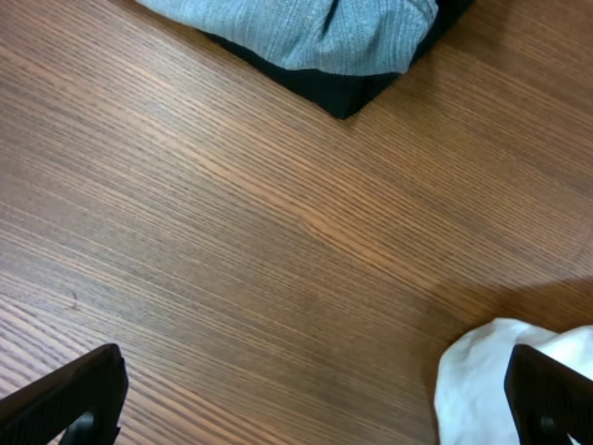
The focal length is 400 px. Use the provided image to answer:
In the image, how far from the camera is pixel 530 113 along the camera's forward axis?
230 mm

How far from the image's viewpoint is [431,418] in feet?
0.815

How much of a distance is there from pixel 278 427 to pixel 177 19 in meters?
0.235

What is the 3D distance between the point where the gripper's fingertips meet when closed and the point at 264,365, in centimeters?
16.2

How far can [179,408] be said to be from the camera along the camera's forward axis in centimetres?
25.0

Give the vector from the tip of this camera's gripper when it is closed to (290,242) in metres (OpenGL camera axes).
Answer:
(-0.008, 0.022, -0.144)

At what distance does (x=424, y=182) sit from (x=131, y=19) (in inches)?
7.52

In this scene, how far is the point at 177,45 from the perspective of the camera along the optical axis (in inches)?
9.03

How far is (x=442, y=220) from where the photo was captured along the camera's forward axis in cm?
23.6

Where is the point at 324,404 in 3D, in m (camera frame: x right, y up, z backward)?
(0.018, -0.114, -0.249)

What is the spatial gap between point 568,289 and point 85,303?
296 millimetres

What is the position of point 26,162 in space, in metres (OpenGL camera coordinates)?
(-0.155, 0.034, -0.237)

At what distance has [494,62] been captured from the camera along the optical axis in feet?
0.745

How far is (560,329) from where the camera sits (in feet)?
0.792

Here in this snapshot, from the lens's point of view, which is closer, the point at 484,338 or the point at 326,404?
the point at 484,338

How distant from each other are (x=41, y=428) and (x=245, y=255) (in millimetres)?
171

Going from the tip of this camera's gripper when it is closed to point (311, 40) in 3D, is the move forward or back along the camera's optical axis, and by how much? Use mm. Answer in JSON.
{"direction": "forward", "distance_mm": 68}

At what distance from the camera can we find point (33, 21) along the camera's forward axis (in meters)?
0.230

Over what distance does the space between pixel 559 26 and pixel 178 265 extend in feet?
0.868

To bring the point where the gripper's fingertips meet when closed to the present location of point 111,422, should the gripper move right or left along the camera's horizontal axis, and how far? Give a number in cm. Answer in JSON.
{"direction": "left", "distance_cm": 4.6}

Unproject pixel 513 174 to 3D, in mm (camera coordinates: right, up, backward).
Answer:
(131, 29, -233)

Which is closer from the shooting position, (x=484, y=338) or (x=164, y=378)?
(x=484, y=338)

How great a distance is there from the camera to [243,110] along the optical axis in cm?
23.2

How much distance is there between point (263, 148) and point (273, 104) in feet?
0.085
